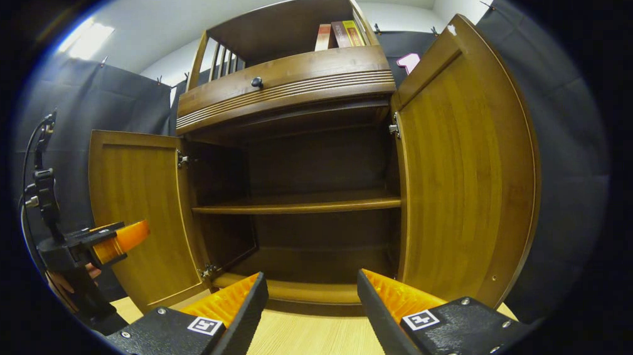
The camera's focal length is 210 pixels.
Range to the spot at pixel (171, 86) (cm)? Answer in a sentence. Relative to the camera, the spot at pixel (171, 86) sits at a depth of 122 cm.
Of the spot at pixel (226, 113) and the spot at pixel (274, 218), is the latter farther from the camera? Yes.
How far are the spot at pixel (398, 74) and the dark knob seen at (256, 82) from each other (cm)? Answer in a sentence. The direct distance between the spot at pixel (398, 74) and the dark knob seen at (256, 82) works out to 79 cm.
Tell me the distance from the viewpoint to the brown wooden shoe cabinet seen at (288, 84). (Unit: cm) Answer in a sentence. Looking through the camera, the brown wooden shoe cabinet seen at (288, 84) is about 41 cm away.
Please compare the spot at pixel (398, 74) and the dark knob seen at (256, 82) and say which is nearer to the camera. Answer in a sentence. Comparing the spot at pixel (398, 74) and the dark knob seen at (256, 82), the smaller distance from the camera belongs to the dark knob seen at (256, 82).
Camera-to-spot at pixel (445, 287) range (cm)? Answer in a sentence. Seen from the camera, the spot at pixel (445, 287) lies at a depth of 18 cm.
